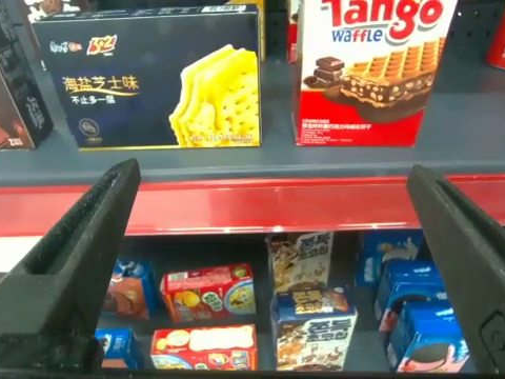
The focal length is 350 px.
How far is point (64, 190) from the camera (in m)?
0.269
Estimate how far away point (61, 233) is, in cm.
8.8
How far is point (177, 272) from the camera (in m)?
0.621
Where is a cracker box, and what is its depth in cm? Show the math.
Pixel: (157, 79)
Opposite edges: (57, 86), (260, 73)
Apparent size = √((260 - 57)² + (86 - 73)²) = 203 px
Actual size ≈ 15.8 cm
Depth = focal length × actual size / apparent size = 350 × 15.8 / 203 = 27.2 cm
